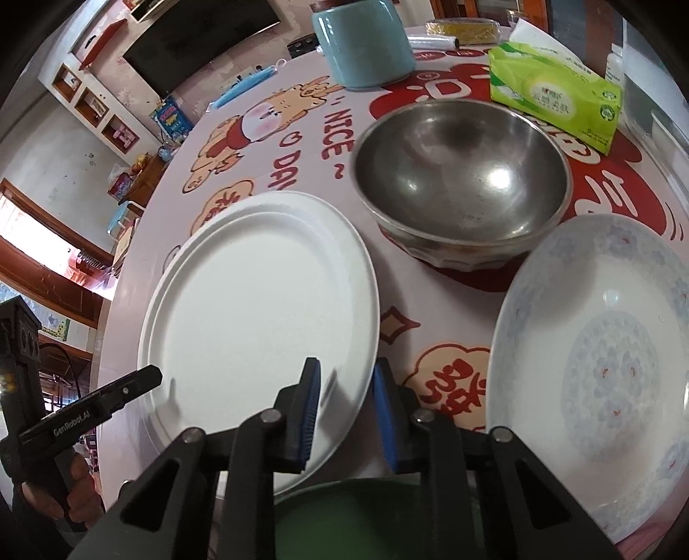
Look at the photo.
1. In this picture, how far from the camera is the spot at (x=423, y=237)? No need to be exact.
Maybe 4 in.
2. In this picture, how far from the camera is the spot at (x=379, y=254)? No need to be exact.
Maybe 6 in.
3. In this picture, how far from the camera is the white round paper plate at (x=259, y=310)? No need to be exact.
Maybe 7 in.
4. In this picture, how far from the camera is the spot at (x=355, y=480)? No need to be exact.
Maybe 4 in.
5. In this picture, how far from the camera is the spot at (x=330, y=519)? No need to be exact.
Maybe 4 in.
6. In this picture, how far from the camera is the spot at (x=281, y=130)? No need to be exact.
Maybe 11 in.
